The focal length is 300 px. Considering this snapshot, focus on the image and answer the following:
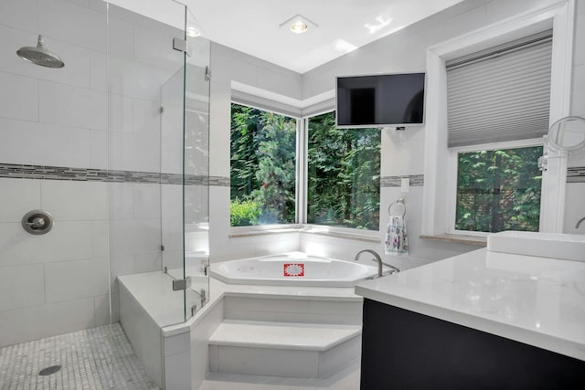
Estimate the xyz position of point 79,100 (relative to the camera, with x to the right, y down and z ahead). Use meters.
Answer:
(-1.49, -0.67, 2.09)

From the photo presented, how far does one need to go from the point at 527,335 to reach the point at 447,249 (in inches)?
78.9

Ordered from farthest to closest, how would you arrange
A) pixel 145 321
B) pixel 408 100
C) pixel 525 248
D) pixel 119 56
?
pixel 408 100 > pixel 119 56 > pixel 145 321 > pixel 525 248

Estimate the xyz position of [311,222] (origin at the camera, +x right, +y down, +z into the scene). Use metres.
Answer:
(0.24, 0.36, 3.87)

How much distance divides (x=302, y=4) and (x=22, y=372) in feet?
9.62

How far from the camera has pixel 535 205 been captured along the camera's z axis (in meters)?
2.09

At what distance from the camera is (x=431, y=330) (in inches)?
27.6

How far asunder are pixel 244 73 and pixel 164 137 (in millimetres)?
1468

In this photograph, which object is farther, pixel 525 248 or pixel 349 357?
pixel 349 357

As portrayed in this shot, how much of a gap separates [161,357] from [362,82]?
2.50 m

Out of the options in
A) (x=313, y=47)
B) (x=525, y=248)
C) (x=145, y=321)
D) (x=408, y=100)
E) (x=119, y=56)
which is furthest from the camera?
(x=313, y=47)

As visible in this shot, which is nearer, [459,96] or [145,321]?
[145,321]

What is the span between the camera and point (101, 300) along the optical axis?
2.15 m

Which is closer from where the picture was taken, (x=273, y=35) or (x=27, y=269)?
(x=27, y=269)

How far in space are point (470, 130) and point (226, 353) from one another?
8.04 ft

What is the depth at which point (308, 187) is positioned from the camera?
390cm

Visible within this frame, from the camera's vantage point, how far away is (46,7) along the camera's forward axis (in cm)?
196

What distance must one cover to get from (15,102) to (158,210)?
107cm

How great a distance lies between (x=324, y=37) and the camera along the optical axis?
9.08 feet

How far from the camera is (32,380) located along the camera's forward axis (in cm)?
155

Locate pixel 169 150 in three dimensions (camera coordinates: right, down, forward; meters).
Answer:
(-0.80, -0.29, 1.94)

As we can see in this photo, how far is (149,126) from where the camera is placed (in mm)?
2109

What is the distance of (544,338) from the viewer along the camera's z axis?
52 cm
